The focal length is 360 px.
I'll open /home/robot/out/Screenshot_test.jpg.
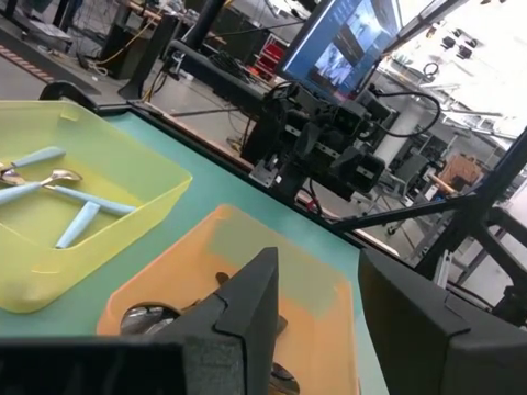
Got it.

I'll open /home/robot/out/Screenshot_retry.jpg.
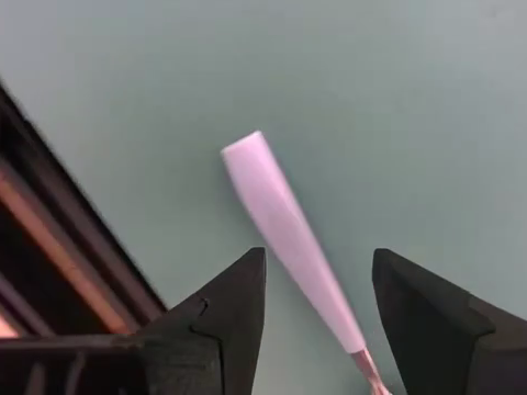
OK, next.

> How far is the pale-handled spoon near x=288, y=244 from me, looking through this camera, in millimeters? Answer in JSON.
{"value_mm": 162}
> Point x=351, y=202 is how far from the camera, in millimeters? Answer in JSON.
{"value_mm": 153}
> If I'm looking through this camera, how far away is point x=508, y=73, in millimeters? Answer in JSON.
{"value_mm": 113}
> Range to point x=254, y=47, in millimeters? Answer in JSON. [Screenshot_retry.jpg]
{"value_mm": 139}
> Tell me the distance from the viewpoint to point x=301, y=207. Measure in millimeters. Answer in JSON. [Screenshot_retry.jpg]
{"value_mm": 160}
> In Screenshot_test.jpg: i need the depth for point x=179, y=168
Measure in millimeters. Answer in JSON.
{"value_mm": 468}
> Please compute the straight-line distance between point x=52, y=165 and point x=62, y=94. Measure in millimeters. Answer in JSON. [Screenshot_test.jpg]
{"value_mm": 212}
